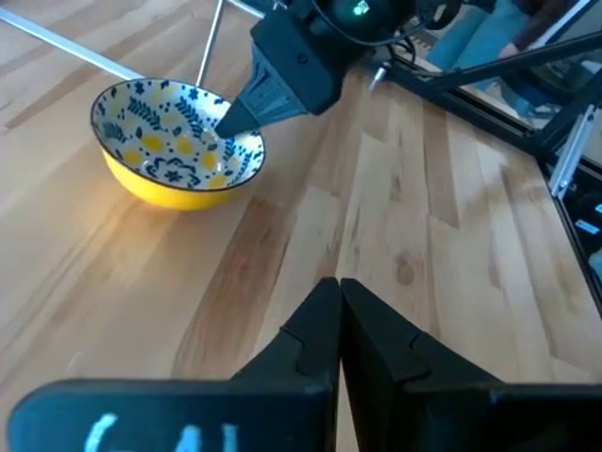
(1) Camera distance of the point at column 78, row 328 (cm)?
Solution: Around 22.8cm
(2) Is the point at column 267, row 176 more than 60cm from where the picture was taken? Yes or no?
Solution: No
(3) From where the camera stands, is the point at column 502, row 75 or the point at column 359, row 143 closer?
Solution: The point at column 359, row 143
